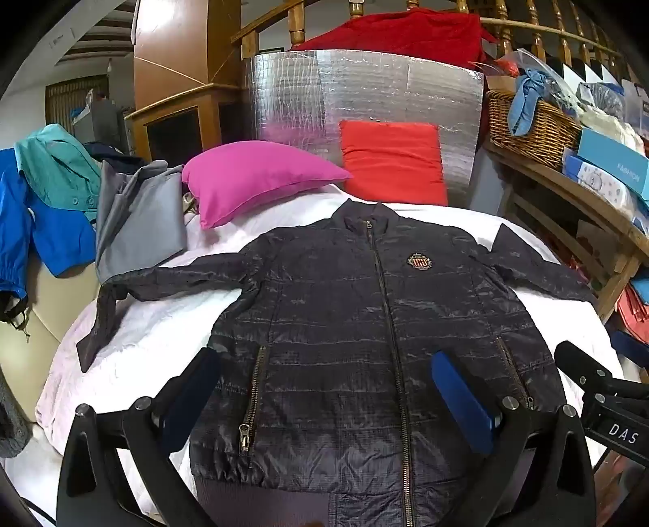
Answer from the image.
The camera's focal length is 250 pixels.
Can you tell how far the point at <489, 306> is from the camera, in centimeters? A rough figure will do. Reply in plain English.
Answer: Relative to the camera, the point at <489, 306> sits at a depth of 34 cm.
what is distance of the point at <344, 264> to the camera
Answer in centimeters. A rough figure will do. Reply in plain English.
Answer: The depth of the point at <344, 264> is 45 cm.
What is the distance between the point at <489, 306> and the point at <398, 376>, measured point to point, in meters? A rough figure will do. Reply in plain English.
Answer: A straight line from the point at <489, 306> to the point at <398, 376> would be 0.20 m long.
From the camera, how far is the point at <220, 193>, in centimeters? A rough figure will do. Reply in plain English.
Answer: Looking through the camera, the point at <220, 193> is about 47 cm away.
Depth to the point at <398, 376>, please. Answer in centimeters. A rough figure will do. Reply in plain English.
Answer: The depth of the point at <398, 376> is 27 cm.
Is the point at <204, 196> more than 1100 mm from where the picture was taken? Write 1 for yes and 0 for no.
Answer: 0
